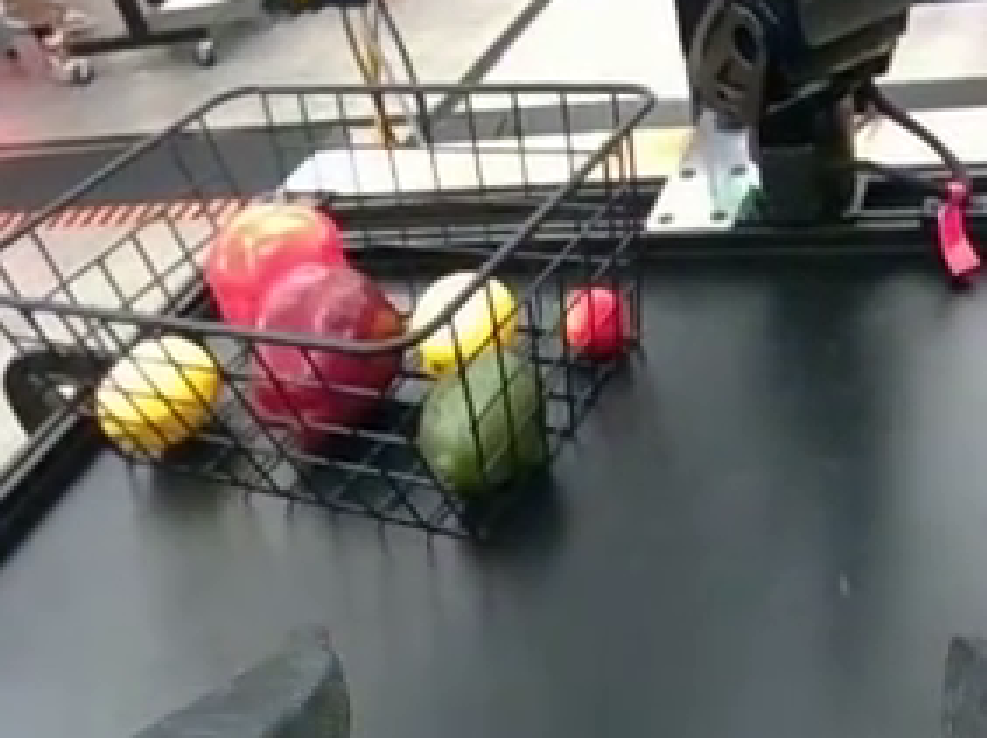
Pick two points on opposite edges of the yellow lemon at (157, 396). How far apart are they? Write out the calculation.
True size ≈ 5.3 cm
Edge pixels: (121, 361), (193, 432)
Size in the image = √((193 - 121)² + (432 - 361)²) = 101 px
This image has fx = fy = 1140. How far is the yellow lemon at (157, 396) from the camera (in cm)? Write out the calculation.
Distance = focal length · true size / size in the image = 1140 · 5.3 / 101 = 59.8 cm
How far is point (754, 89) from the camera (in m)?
0.57
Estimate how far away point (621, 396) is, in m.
0.55
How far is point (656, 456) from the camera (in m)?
0.51
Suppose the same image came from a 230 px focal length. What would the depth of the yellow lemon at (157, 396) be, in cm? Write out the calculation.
Distance = focal length · true size / size in the image = 230 · 5.3 / 101 = 12.1 cm
